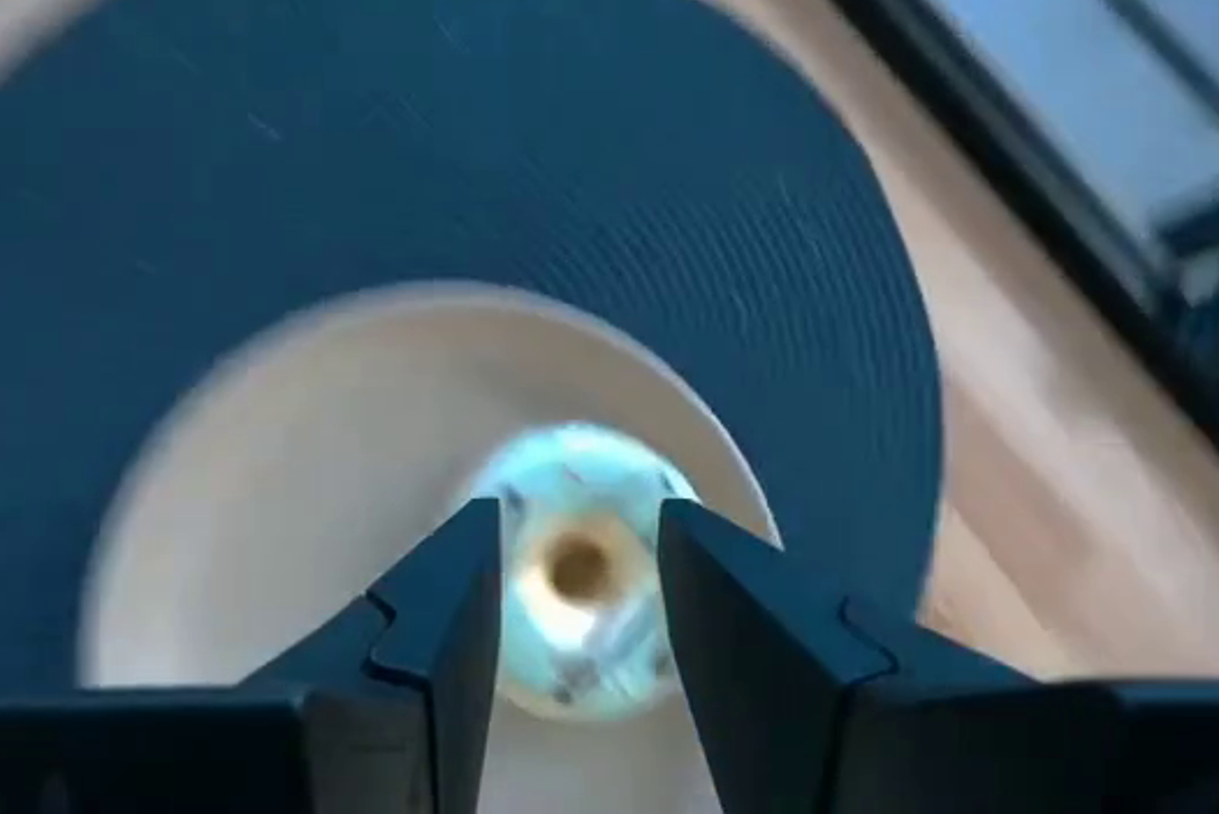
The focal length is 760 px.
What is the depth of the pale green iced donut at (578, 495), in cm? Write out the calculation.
Physical size ~ 8.0 cm
Opposite edges: (574, 422), (617, 718)
Size in the image = sqrt((617 - 574)**2 + (718 - 422)**2) = 299 px
Depth = focal length * physical size / size in the image = 760 * 8.0 / 299 = 20.3 cm
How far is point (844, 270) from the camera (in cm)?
27.7
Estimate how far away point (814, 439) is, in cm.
26.2
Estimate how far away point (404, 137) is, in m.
0.278
